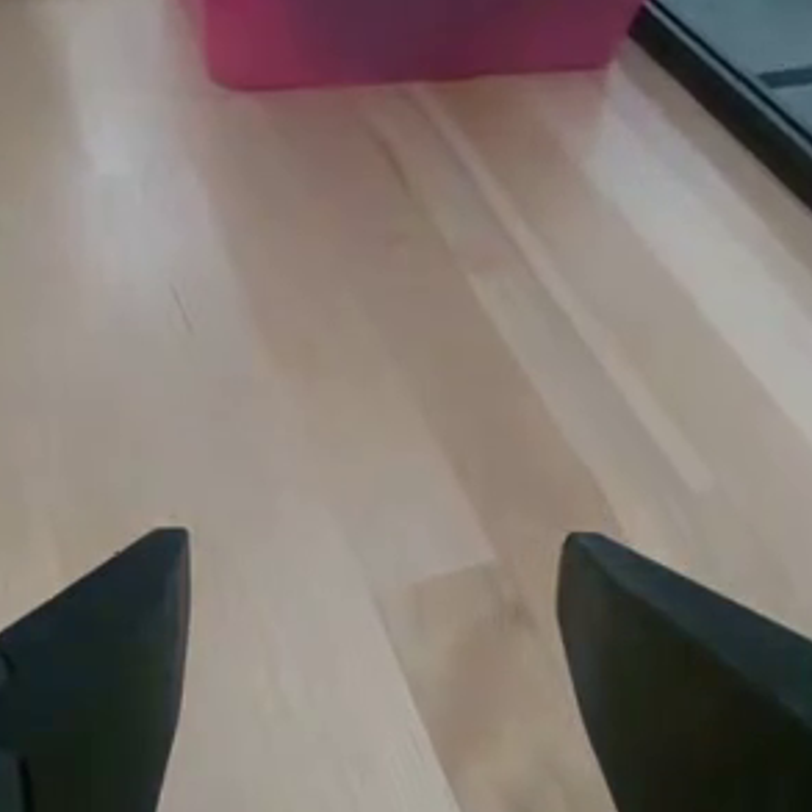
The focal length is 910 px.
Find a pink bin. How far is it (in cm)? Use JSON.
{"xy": [428, 15], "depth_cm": 45.8}
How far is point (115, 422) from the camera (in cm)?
32.9
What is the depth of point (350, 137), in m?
0.450
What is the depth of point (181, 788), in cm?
25.0
